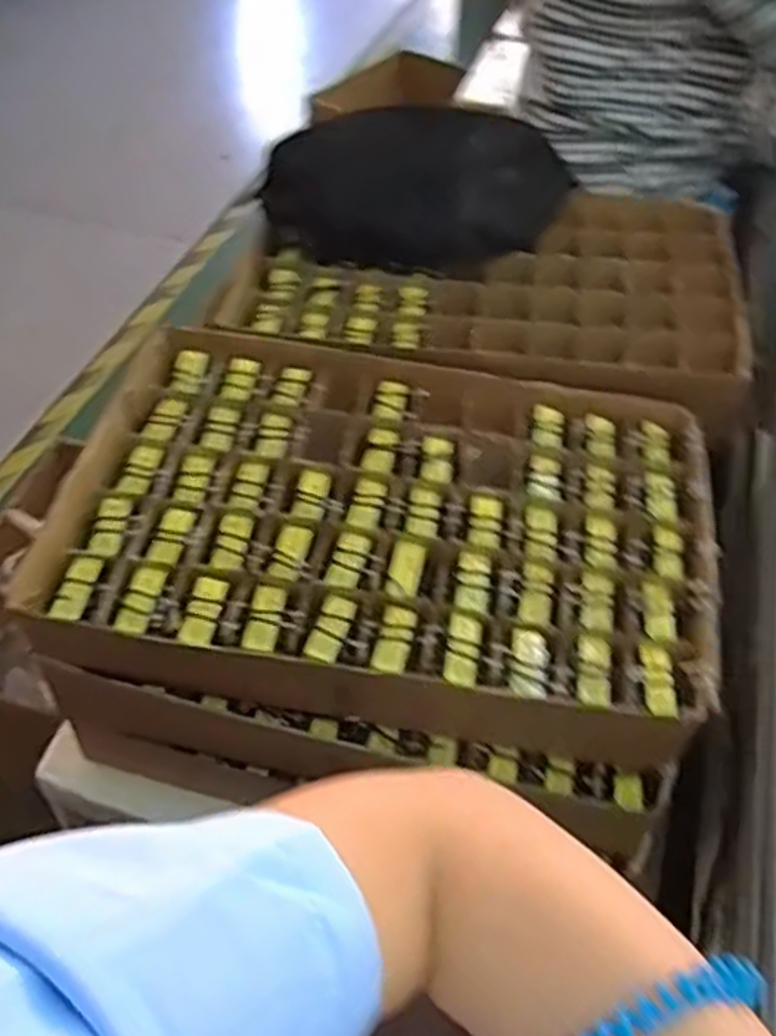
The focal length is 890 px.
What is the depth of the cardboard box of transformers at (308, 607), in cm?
58.4
